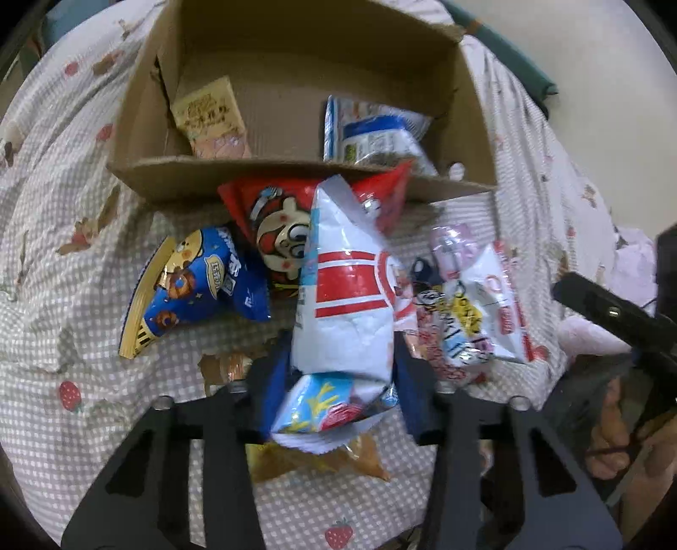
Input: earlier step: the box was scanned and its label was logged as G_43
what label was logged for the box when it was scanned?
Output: G_43
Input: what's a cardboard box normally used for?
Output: storing or shipping things
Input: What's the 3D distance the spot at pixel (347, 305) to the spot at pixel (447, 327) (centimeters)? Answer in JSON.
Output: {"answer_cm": 11.1}
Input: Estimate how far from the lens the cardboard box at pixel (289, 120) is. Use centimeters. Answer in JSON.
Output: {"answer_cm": 21.2}
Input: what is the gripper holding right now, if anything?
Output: a white packet with red stripes
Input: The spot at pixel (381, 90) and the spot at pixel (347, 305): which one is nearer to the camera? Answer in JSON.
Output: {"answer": "spot at pixel (347, 305)"}
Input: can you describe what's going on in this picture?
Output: a black gripper holds a white and red packet above a strawberry-print checked cloth, with other colorful packets around it and an open box with a couple of packets inside.
